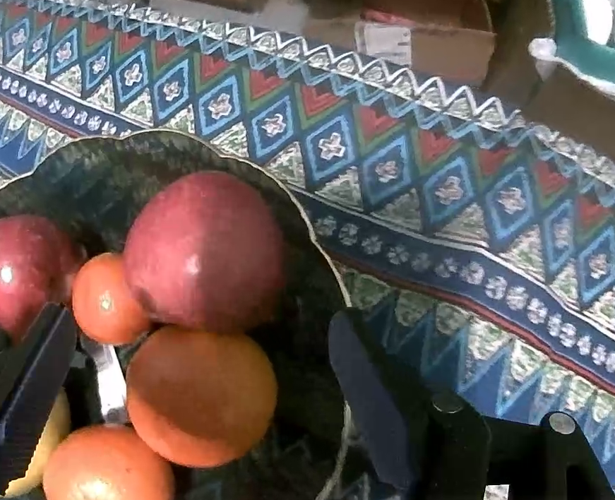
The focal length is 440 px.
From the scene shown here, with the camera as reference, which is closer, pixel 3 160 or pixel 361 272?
pixel 361 272

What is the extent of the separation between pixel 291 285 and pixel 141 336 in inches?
3.26

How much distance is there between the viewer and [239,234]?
0.529 feet

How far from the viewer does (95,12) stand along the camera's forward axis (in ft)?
0.878

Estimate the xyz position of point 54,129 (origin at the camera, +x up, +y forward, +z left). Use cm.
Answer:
(8.6, 26.7, 18.1)

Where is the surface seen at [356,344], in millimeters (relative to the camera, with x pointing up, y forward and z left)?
(-23, 104, -12)

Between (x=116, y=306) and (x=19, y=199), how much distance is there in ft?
0.313

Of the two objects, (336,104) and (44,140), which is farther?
(44,140)

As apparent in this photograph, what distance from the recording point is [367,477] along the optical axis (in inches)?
6.91

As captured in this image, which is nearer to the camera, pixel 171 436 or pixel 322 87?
pixel 171 436

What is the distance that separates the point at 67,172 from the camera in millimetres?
221

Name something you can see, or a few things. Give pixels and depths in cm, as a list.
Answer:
- larger apple [207, 251]: 15.8 cm
- dark patterned bowl [303, 234]: 18.1 cm

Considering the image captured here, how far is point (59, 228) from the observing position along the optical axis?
19.9 cm

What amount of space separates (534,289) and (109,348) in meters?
0.228

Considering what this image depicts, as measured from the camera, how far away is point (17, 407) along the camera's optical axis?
68 millimetres

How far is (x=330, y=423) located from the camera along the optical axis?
19.3 centimetres

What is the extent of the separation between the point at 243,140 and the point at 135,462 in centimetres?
18.3

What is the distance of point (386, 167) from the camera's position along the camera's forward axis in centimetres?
23.3
